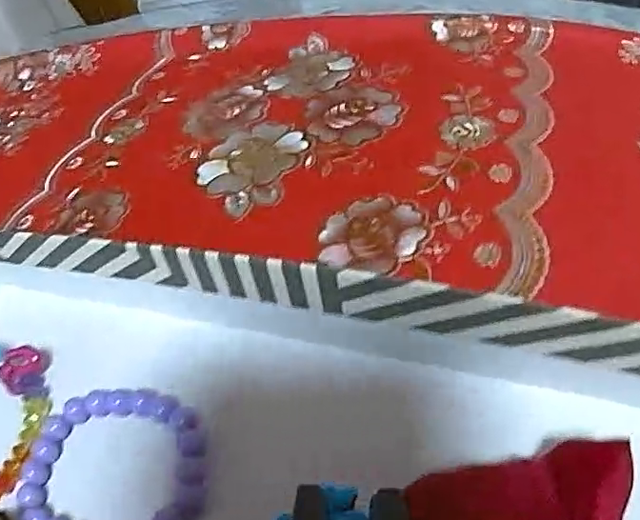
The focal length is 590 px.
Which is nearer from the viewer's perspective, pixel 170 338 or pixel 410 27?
pixel 170 338

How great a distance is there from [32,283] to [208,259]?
0.10 m

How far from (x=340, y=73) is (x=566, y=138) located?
0.457ft

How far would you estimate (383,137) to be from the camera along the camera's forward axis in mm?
280

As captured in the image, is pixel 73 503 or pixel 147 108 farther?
pixel 147 108

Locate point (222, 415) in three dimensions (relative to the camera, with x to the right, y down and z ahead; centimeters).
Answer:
(-3.1, 4.8, 17.7)

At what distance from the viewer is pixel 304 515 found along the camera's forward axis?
0.10m

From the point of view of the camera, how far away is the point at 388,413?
0.17m

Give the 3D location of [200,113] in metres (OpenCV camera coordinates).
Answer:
(-0.070, -0.088, 0.334)

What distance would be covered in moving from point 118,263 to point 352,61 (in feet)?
0.69

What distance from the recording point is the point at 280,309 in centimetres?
18.4

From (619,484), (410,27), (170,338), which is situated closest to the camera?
(619,484)

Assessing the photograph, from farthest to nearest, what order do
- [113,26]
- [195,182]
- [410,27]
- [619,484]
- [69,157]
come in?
[113,26], [410,27], [69,157], [195,182], [619,484]

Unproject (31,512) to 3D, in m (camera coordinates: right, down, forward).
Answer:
(-0.093, 0.076, 0.156)

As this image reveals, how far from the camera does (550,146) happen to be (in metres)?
0.26

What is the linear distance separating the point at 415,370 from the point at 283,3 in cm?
37.6

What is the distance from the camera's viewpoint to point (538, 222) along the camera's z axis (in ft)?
0.73

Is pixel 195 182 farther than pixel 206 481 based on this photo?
Yes

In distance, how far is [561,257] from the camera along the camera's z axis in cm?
20.6

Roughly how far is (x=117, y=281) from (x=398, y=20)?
0.27 m

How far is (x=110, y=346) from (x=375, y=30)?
0.27 meters

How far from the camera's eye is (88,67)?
0.43m

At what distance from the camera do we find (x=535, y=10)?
1.260 feet
